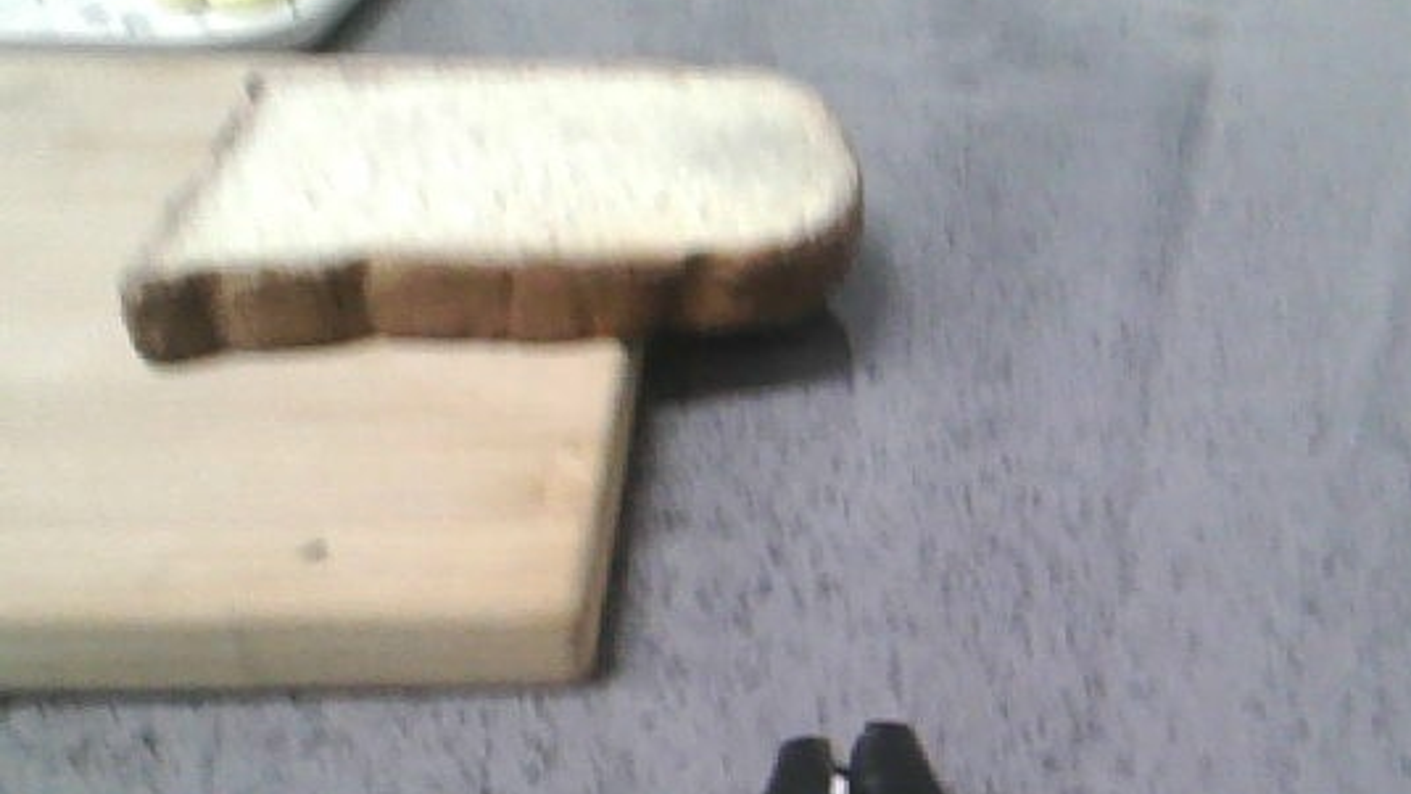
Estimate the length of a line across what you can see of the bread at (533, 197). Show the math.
Physical span: about 13.8 cm
Opposite edges: (165, 217), (858, 180)
Apparent span = sqrt((858 - 165)^2 + (217 - 180)^2) = 694 px
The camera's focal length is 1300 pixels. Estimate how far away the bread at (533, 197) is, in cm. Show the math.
Depth = focal length * physical span / apparent span = 1300 * 13.8 / 694 = 25.9 cm
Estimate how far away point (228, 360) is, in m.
0.243
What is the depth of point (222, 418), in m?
0.228
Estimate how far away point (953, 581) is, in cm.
22.1
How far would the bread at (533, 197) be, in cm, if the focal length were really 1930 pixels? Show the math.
Depth = focal length * physical span / apparent span = 1930 * 13.8 / 694 = 38.4 cm
